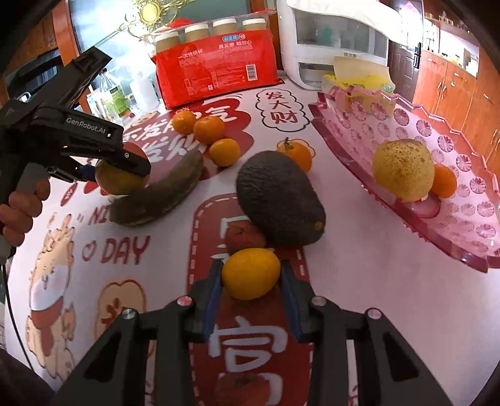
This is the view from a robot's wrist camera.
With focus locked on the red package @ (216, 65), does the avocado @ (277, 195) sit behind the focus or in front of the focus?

in front of the focus

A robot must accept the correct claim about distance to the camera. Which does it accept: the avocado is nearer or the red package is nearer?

the avocado is nearer

